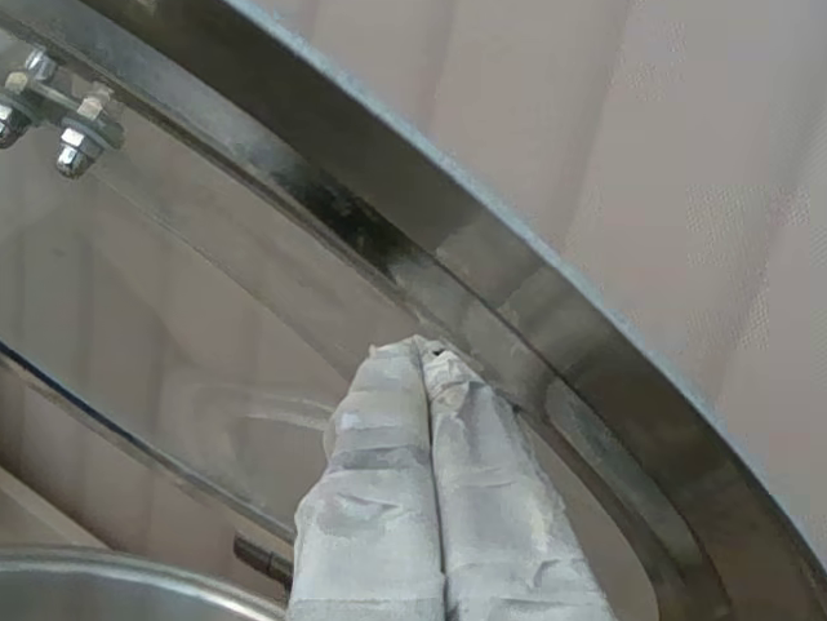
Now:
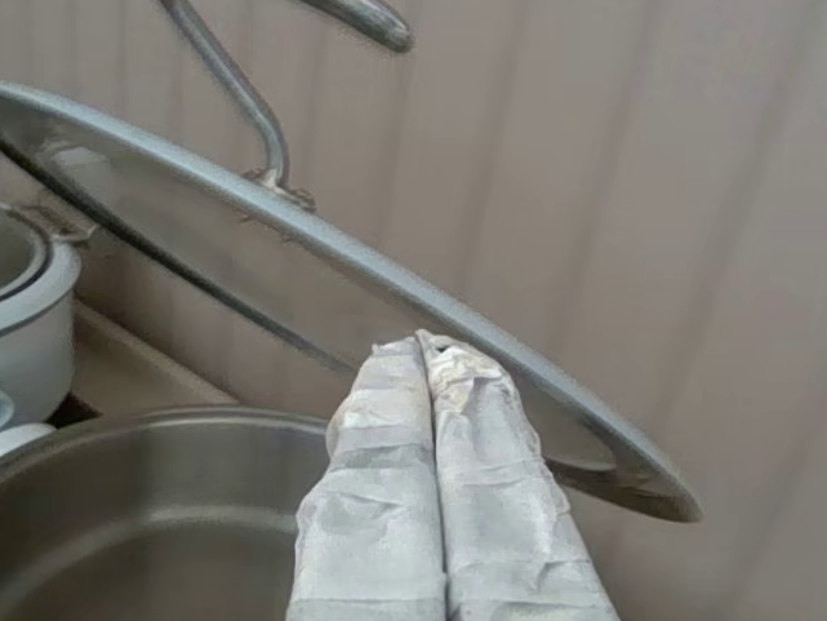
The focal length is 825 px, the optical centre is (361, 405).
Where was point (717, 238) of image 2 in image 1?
[732, 313]
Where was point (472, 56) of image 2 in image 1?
[390, 77]
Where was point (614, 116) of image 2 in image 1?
[582, 149]
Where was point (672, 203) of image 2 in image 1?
[666, 265]
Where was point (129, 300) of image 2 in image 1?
out of view
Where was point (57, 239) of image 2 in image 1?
out of view
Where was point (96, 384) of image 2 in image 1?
out of view
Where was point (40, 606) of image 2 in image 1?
out of view
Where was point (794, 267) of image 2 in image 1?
out of view
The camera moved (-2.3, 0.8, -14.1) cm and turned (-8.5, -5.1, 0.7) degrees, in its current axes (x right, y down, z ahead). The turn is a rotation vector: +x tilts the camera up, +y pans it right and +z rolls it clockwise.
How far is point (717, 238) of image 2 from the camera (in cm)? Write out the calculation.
Same point in image 1: (732, 313)
Lens distortion: small
Corrected for the turn = (732, 313) rotated by (8.5, 5.1, -0.7) degrees = (835, 173)
Parallax in x = 835 - 717 = 118 px
Pixels from centre = 835 - 361 = 474 px
Depth = (focal length * move right - pixels from centre * move ahead) / parallax = (825 * (-2.3) - 474 * (-14.1)) / 118 = (-1897.5 - (-6683.4)) / 118 = 4785.9 / 118 = 40.6 cm
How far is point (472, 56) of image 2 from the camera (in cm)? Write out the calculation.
Same point in image 1: (390, 77)
Lens distortion: small
Corrected for the turn = (390, 77) rotated by (8.5, 5.1, -0.7) degrees = (464, -79)
Parallax in y = -79 - 56 = -135 px
Pixels from centre = -79 - 405 = -484 px
Depth = (focal length * move down - pixels from centre * move ahead) / parallax = (825 * 0.8 - (-484) * (-14.1)) / (-135) = (660 - 6824.4) / (-135) = -6164.4 / (-135) = 45.7 cm
